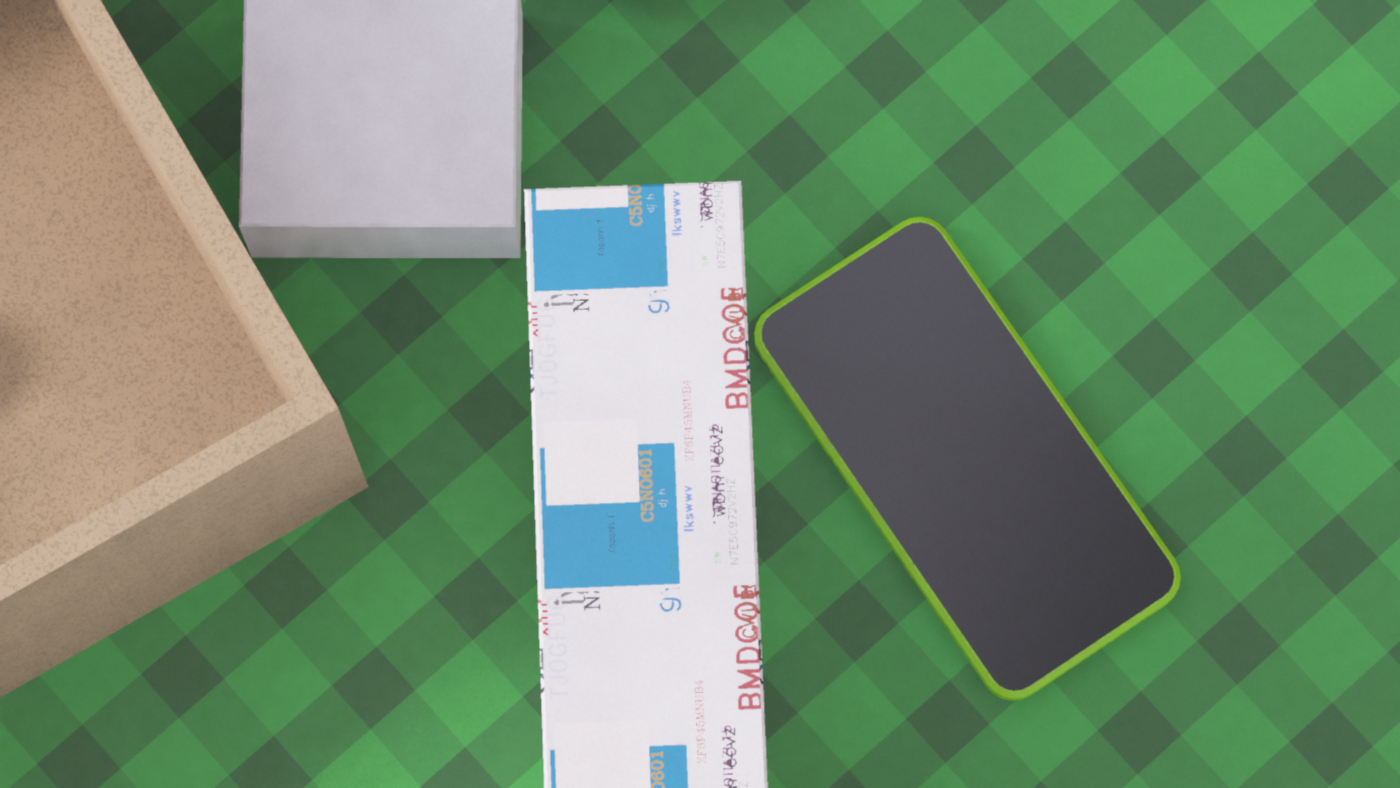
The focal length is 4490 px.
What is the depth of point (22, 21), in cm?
139.0
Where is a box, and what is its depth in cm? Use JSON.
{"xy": [381, 128], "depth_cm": 134.3}
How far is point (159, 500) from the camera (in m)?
1.24
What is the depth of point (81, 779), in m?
1.34
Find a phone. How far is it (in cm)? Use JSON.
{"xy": [967, 458], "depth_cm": 135.7}
